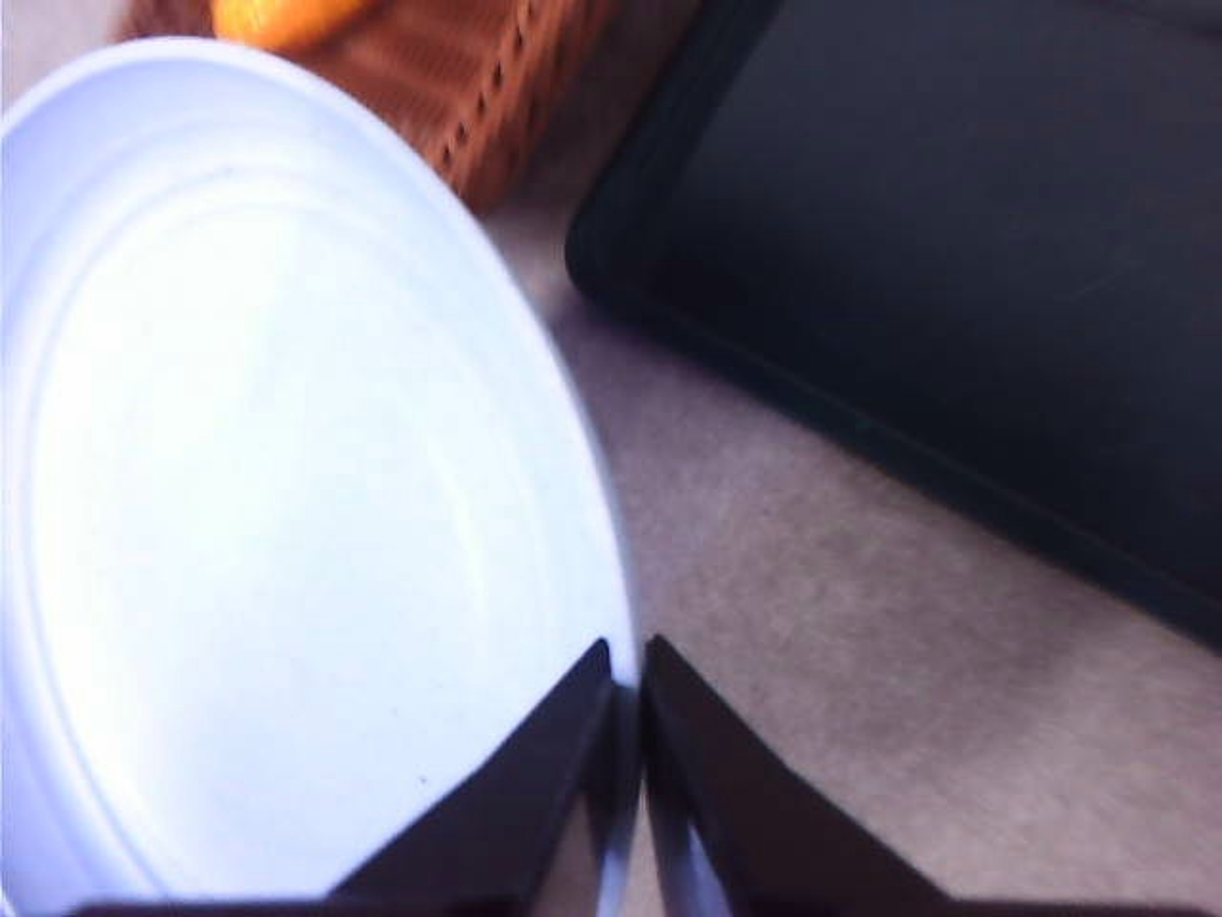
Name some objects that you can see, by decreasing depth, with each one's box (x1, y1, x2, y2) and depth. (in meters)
1. brown woven basket: [120, 0, 619, 210], 0.274 m
2. black tray: [567, 0, 1222, 648], 0.259 m

